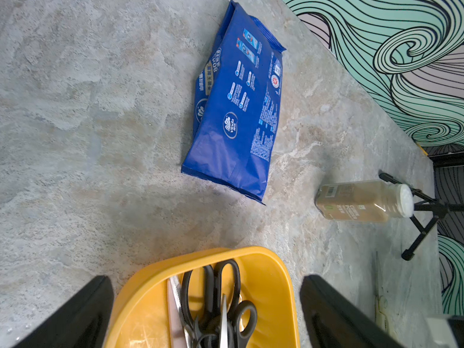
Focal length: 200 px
With the gripper as reference, the blue wipes pack sits to the right.
With the gripper as reference, the yellow plastic tray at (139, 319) sits to the left.
The blue wipes pack lies at roughly 228 mm from the camera.
